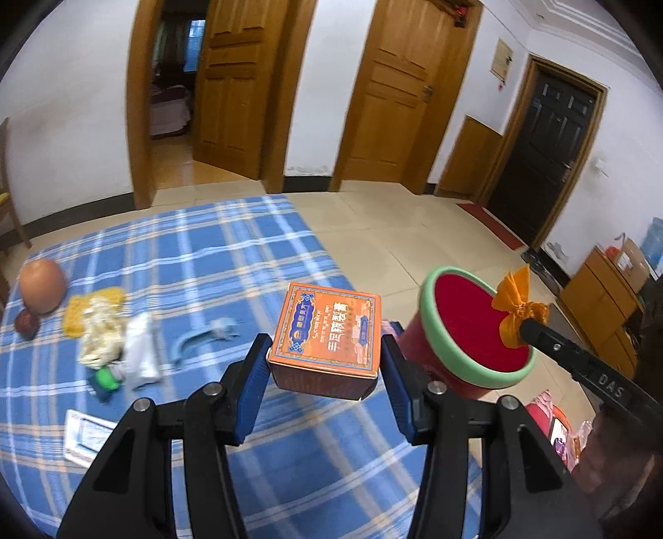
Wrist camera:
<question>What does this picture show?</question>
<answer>A black gripper holds a small decorated box above a table with a blue plaid cloth, in a room with white walls, a tiled floor and several doors.</answer>
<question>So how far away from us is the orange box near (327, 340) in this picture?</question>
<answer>107 mm</answer>
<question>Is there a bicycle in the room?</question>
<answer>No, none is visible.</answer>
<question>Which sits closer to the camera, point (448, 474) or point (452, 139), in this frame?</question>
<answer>point (448, 474)</answer>
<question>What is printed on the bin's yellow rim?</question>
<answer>The bin's rim is light green, not yellow, and no print is visible on it.</answer>
